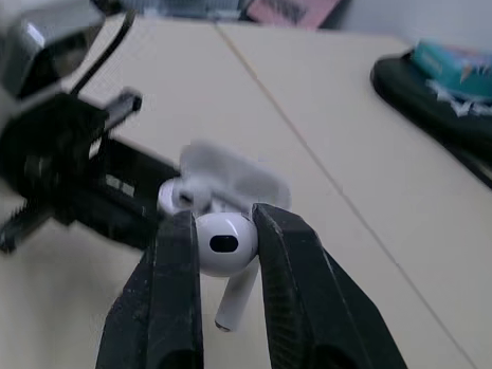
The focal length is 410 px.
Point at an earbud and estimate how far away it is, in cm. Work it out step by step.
Location: (226, 236)
Opposite edges: (226, 213), (226, 276)
Span in the image = 276 - 213 = 63 px
True span ≈ 1.5 cm
Depth = focal length × true span / span in the image = 410 × 1.5 / 63 = 9.8 cm
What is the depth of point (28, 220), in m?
0.189
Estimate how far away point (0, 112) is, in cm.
18.0
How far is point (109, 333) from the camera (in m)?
0.064
